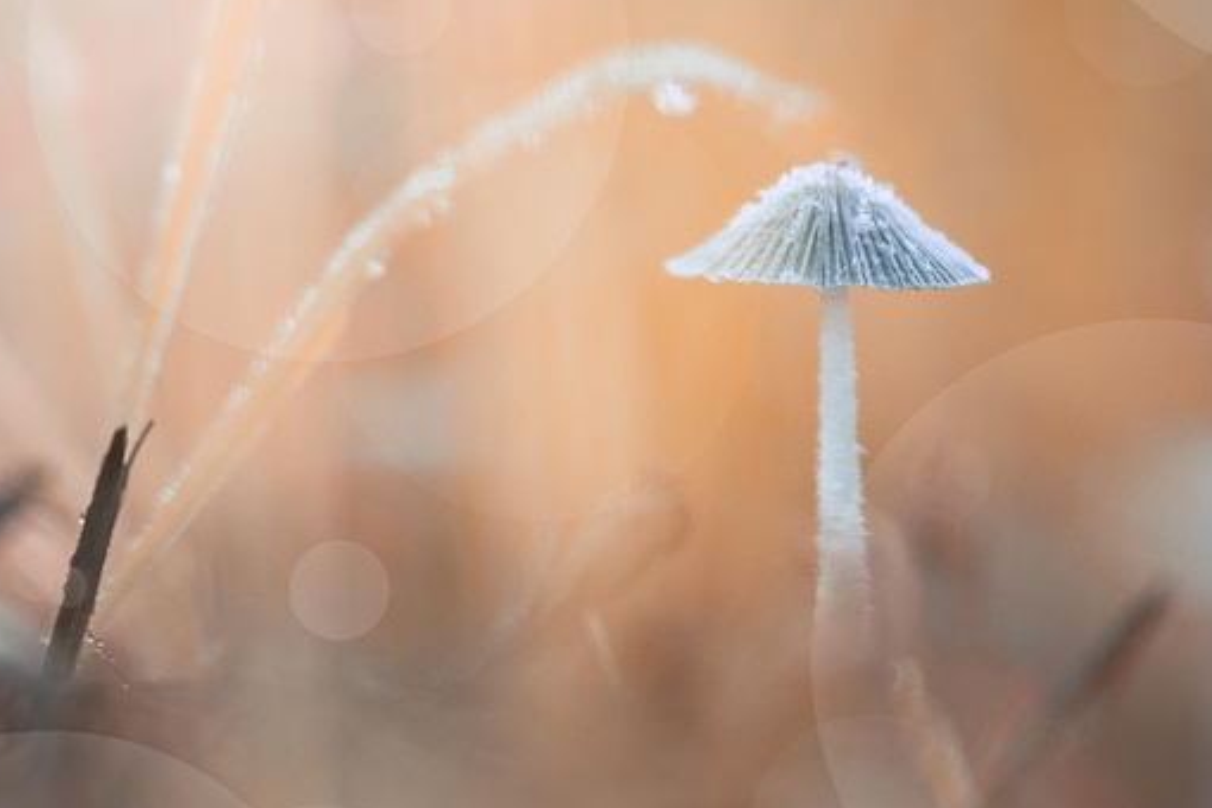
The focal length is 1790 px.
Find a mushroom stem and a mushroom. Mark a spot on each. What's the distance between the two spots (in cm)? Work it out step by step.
Mushroom stem: at (840, 462), depth ≈ 10.6 cm
Mushroom: at (832, 262), depth ≈ 10.6 cm
Gap in the image plane ≈ 1.2 cm
Depth gap = 10.6 − 10.6 = 0.0 cm
Distance = √(gap in the image plane² + depth gap²) = √(1.2² + 0.0²) = 1.2 cm
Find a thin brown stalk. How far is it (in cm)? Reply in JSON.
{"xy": [222, 74], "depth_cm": 9.4}
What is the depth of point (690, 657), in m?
0.097
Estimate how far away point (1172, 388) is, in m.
0.133
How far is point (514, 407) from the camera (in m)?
0.116
